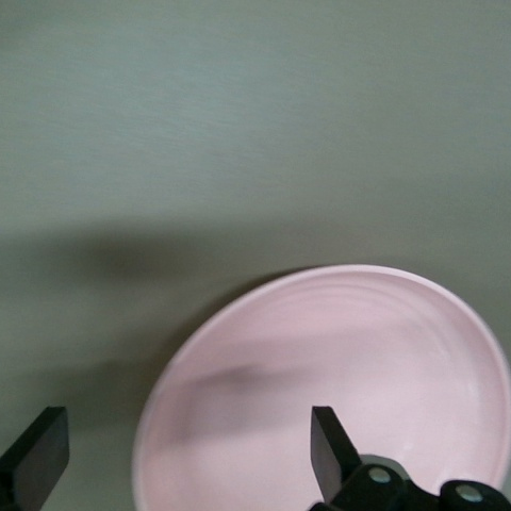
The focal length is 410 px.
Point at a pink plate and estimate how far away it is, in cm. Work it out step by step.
Position in the image: (375, 343)
Edges: (144, 409), (507, 365)
Size in pixels = sqrt((507 - 144)^2 + (409 - 365)^2) = 366 px
Real size ≈ 18.2 cm
Depth = focal length * real size / size in pixels = 410 * 18.2 / 366 = 20.4 cm
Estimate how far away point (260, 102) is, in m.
0.187
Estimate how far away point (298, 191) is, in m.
0.198
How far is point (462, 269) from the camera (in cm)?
21.8
